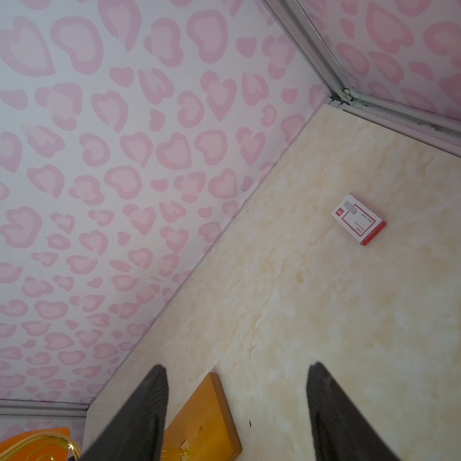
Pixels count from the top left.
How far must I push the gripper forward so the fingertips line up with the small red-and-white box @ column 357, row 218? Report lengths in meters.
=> 0.269 meters
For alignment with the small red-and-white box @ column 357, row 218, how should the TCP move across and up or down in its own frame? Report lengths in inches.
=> right by 6.7 inches; down by 2.3 inches
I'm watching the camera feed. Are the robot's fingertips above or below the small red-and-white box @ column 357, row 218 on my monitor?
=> below
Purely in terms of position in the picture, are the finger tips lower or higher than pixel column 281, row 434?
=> higher
